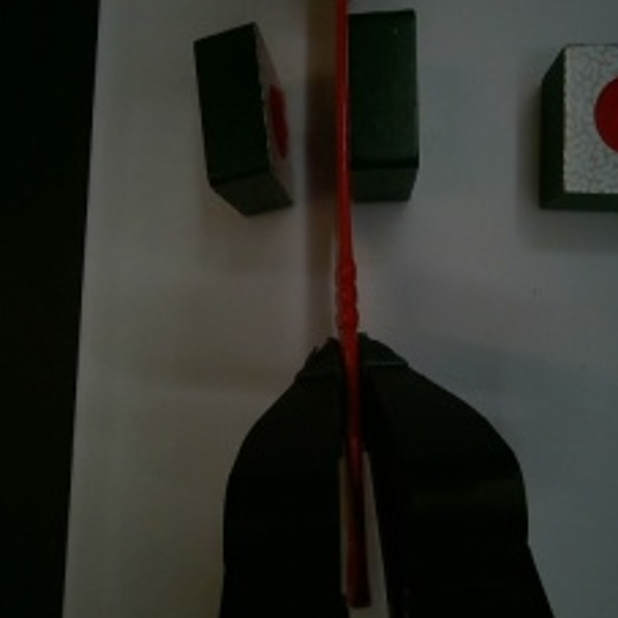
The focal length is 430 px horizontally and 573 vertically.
Is the breadth of the dark block at x=382, y=44 smaller than 0.04 m? Yes or no?
Answer:
Yes.
What's the distance to the dark block at x=382, y=44 from the camera position in metres?
Answer:
Around 0.113 m.
